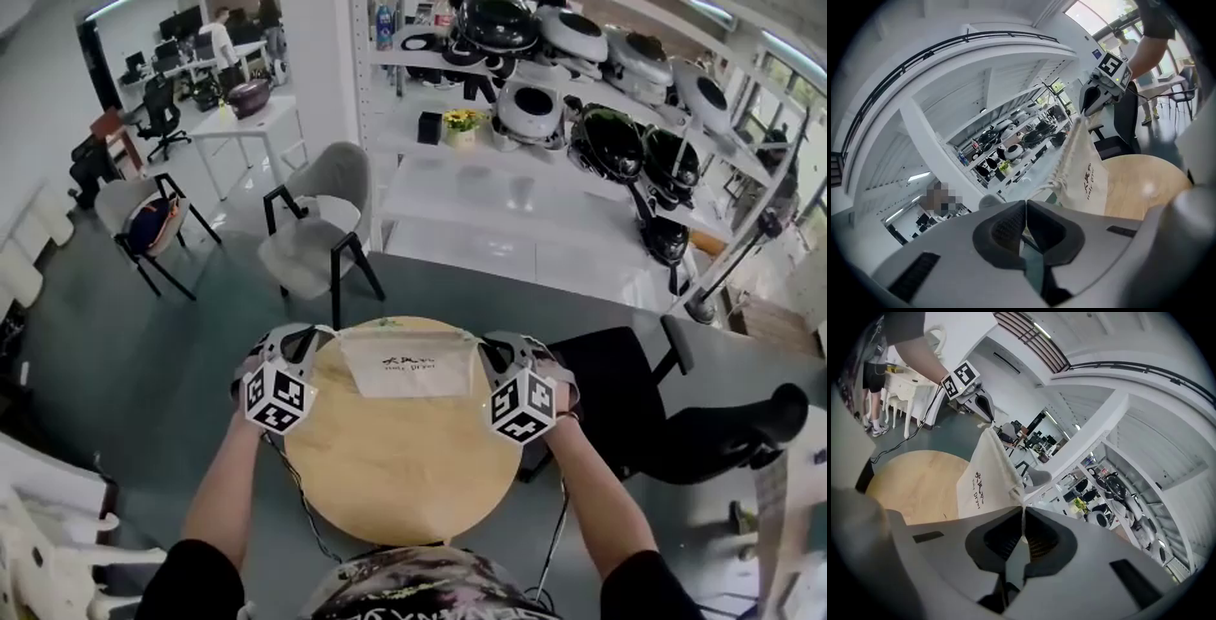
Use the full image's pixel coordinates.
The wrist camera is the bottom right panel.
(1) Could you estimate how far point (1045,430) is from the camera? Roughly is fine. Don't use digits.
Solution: five hundred forty-three centimetres
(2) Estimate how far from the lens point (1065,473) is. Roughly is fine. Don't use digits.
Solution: one hundred thirteen centimetres
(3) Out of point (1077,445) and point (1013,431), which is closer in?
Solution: point (1077,445)
